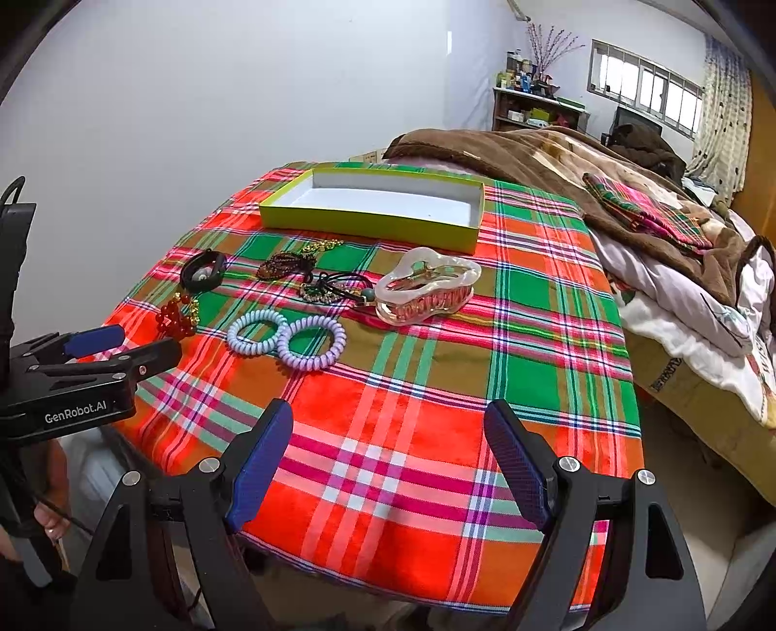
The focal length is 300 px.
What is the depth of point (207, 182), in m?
0.794
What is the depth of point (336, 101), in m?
0.972
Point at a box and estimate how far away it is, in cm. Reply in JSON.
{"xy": [374, 214], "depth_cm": 30.4}
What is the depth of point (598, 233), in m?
0.451
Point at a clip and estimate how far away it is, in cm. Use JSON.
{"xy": [427, 287], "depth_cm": 22.5}
